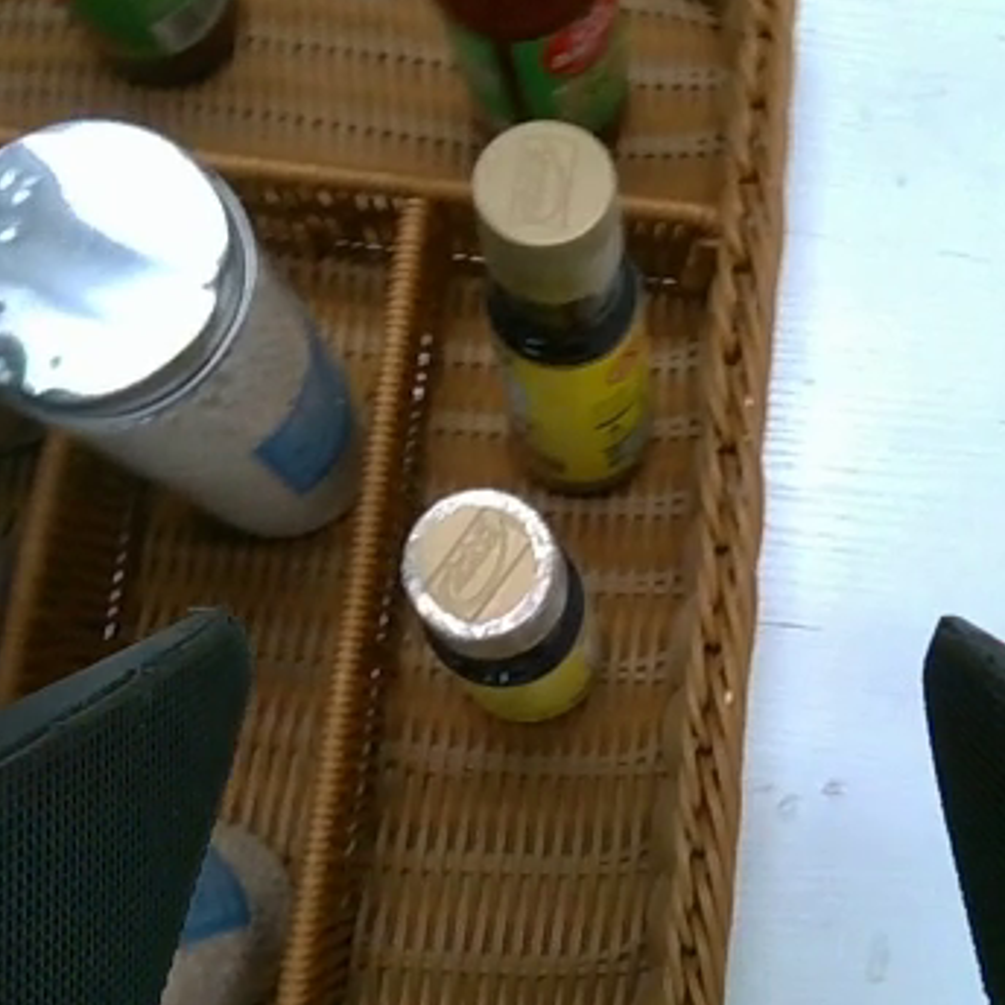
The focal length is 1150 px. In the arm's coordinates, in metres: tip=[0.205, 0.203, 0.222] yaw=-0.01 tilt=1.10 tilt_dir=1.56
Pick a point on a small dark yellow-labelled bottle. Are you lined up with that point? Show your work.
Small dark yellow-labelled bottle: pixel (492, 585)
Spot straight below the gripper: (611, 712)
Gap right in the picture ≈ -0.019 m
Gap up in the picture ≈ 0.016 m
Picture right, in the arm's axes = (cos(yaw), sin(yaw)) = (cos(-0.01), sin(-0.01)) = (1.000, -0.010)
Picture up, in the arm's axes = (-sin(yaw), cos(yaw)) = (0.010, 1.000)
Move = gap right · picture right + gap up · picture up = -0.019 · (1.000, -0.010) + 0.016 · (0.010, 1.000) = (-0.019, 0.016) m
New position = tip + move = (0.205, 0.203) + (-0.019, 0.016) = (0.186, 0.219) m
Distance to move = √((-0.019)² + 0.016²) = 0.025 m
Lined up (within 0.02 m)? 0.025 ≥ 0.02, so no
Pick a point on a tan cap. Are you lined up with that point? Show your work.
Tan cap: pixel (550, 220)
Spot straight below the gripper: (611, 712)
Gap right in the picture ≈ -0.010 m
Gap up in the picture ≈ 0.086 m
Picture right, in the arm's axes = (cos(yaw), sin(yaw)) = (cos(-0.01), sin(-0.01)) = (1.000, -0.010)
Picture up, in the arm's axes = (-sin(yaw), cos(yaw)) = (0.010, 1.000)
Move = gap right · picture right + gap up · picture up = -0.010 · (1.000, -0.010) + 0.086 · (0.010, 1.000) = (-0.009, 0.086) m
New position = tip + move = (0.205, 0.203) + (-0.009, 0.086) = (0.196, 0.289) m
Distance to move = √((-0.009)² + 0.086²) = 0.086 m
Lined up (within 0.02 m)? 0.086 ≥ 0.02, so no
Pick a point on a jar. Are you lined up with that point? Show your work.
Jar: pixel (109, 293)
Spot straight below the gripper: (611, 712)
Gap right in the picture ≈ -0.094 m
Gap up in the picture ≈ 0.071 m
Picture right, in the arm's axes = (cos(yaw), sin(yaw)) = (cos(-0.01), sin(-0.01)) = (1.000, -0.010)
Picture up, in the arm's axes = (-sin(yaw), cos(yaw)) = (0.010, 1.000)
Move = gap right · picture right + gap up · picture up = -0.094 · (1.000, -0.010) + 0.071 · (0.010, 1.000) = (-0.093, 0.072) m
New position = tip + move = (0.205, 0.203) + (-0.093, 0.072) = (0.112, 0.275) m
Distance to move = √((-0.093)² + 0.072²) = 0.118 m
Lined up (within 0.02 m)? 0.118 ≥ 0.02, so no
